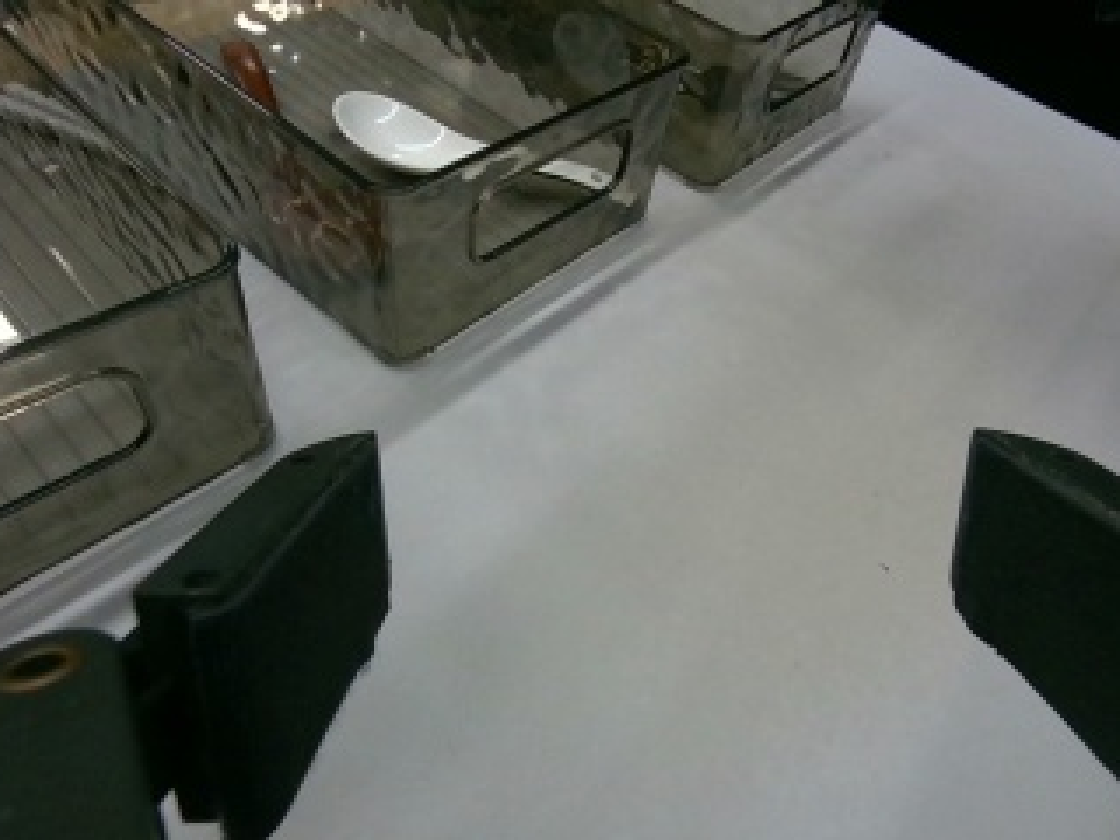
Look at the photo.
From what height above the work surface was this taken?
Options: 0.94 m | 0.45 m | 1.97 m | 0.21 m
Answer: 0.21 m
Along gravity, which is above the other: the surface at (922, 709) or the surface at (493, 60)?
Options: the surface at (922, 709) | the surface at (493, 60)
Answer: the surface at (493, 60)
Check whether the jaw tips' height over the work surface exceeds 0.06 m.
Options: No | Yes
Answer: Yes
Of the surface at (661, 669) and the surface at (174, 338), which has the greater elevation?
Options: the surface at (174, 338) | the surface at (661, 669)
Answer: the surface at (174, 338)
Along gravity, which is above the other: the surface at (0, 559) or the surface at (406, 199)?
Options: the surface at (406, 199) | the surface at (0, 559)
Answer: the surface at (406, 199)
